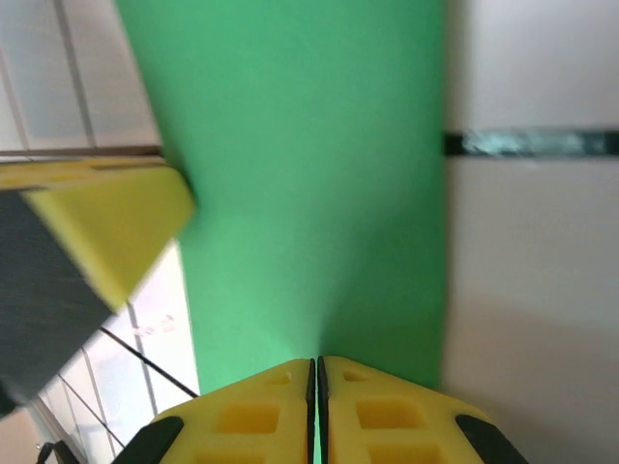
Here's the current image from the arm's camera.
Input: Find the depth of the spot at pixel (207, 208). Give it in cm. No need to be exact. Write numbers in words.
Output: Eleven centimetres
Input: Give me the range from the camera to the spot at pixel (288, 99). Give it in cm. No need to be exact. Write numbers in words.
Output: Eight centimetres
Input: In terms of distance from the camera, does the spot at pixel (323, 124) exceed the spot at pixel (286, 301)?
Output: No
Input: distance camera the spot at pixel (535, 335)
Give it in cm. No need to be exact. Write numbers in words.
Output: Six centimetres
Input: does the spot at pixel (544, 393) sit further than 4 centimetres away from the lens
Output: Yes
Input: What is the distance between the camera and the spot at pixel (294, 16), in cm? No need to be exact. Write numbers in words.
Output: Seven centimetres
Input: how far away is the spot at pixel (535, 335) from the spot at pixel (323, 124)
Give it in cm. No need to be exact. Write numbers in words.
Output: Five centimetres
